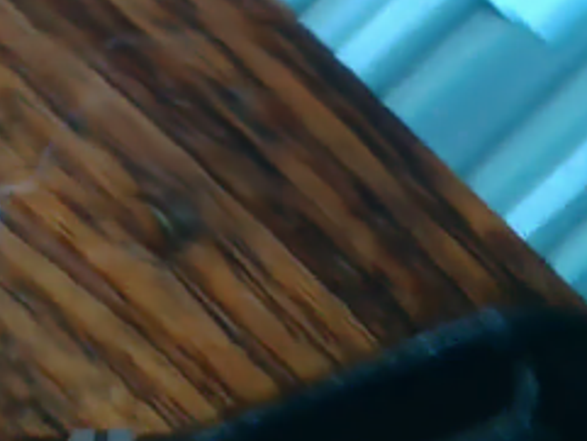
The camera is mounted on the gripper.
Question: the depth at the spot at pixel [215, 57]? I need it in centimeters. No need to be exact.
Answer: 35 centimeters or so.

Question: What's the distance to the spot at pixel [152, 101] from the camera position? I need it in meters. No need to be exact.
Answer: 0.35 meters or so.

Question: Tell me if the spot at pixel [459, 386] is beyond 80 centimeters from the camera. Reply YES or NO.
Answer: NO

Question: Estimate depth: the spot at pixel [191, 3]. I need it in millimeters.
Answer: Looks like 346 millimeters.

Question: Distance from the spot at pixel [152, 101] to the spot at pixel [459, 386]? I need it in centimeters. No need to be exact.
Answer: They're about 13 centimeters apart.

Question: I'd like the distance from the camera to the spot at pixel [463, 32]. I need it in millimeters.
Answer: 363 millimeters.

